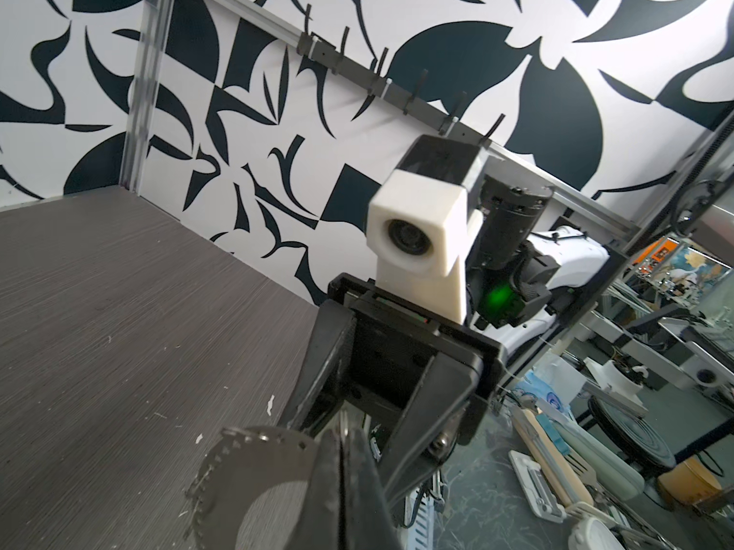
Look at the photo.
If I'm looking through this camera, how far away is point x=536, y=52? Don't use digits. twenty-three inches
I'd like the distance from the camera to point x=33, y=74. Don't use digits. nineteen inches
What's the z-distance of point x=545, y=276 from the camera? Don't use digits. eleven inches
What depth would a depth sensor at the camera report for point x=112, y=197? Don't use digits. twenty-seven inches
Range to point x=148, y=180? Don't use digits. thirty-one inches
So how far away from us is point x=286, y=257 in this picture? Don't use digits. thirty-one inches
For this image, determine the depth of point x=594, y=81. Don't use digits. twenty-three inches
